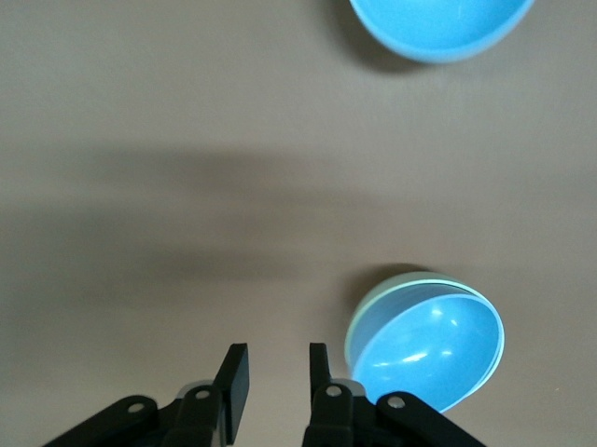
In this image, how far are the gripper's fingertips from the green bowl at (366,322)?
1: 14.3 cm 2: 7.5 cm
1
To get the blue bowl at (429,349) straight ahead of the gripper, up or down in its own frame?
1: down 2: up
1
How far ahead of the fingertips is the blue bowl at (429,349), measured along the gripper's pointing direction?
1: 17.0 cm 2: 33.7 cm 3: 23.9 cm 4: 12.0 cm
1
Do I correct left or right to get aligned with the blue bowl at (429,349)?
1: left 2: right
2
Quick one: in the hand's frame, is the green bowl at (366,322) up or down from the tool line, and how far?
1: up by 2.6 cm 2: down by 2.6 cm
2
